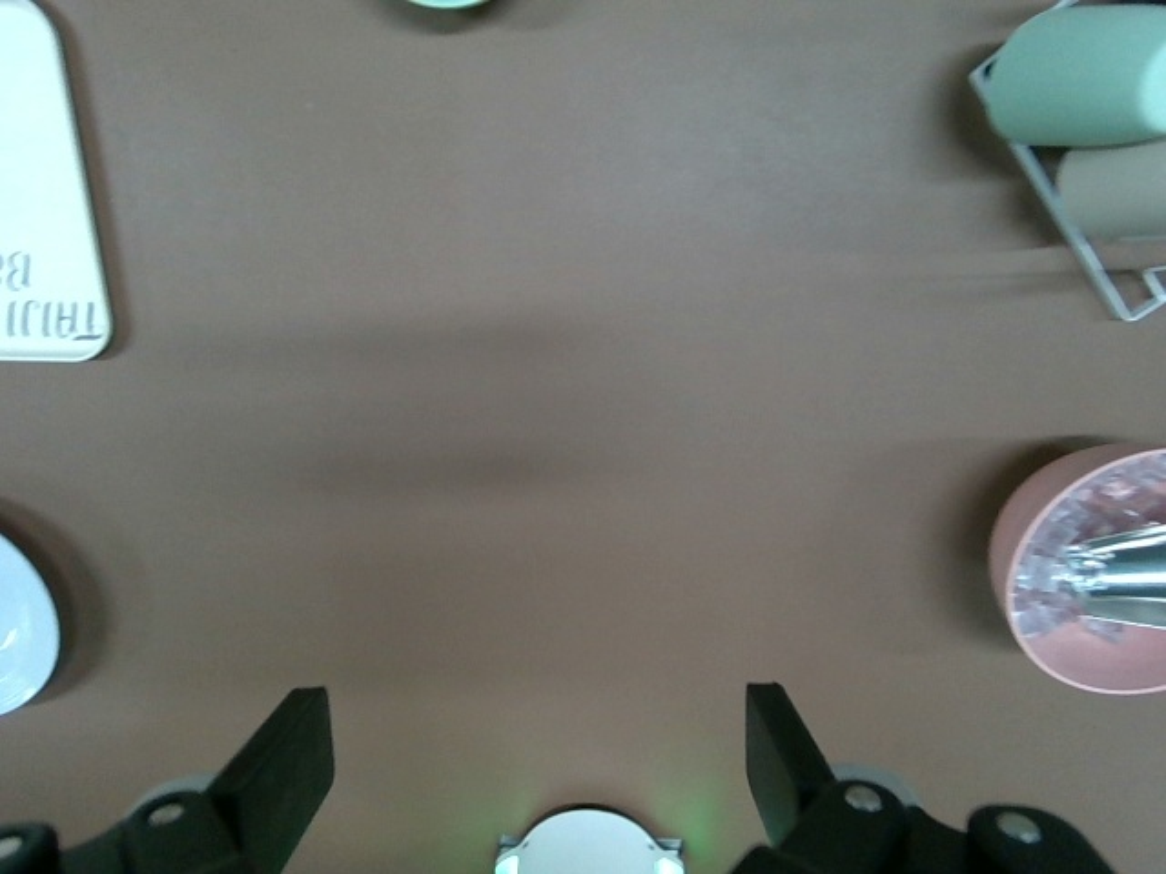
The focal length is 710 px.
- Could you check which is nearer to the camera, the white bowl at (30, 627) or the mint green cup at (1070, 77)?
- the mint green cup
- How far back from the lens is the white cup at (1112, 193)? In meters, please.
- 0.427 meters
